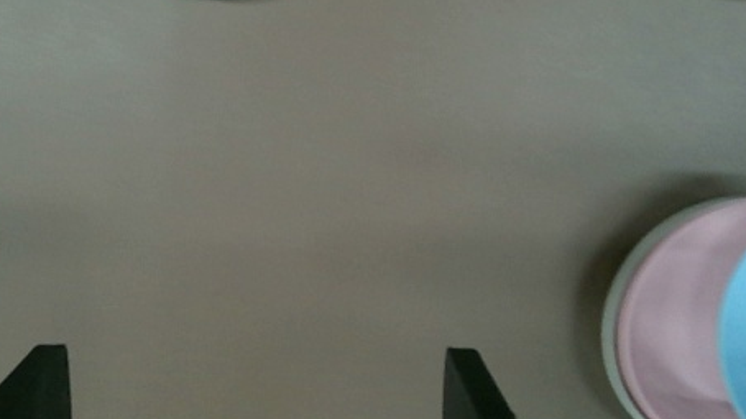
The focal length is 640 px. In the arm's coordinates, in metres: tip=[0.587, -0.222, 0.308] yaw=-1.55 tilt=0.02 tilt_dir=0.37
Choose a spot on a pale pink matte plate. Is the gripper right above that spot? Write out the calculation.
Pale pink matte plate: at (664, 319)
Spot straight below the gripper: (286, 200)
Gap right in the image ≈ 0.276 m
Gap up in the image ≈ -0.092 m
Image right, in the arm's axes = (cos(yaw), sin(yaw)) = (cos(-1.55), sin(-1.55)) = (0.021, -1.000)
Image up, in the arm's axes = (-sin(yaw), cos(yaw)) = (1.000, 0.021)
Move = gap right × image right + gap up × image up = 0.276 × (0.021, -1.000) + (-0.092) × (1.000, 0.021) = (-0.086, -0.278) m
Target = tip + move = (0.587, -0.222) + (-0.086, -0.278) = (0.501, -0.500) m
Length of the move = √((-0.086)² + (-0.278)²) = 0.291 m
Lined up (within 0.02 m)? 0.291 ≥ 0.02, so no
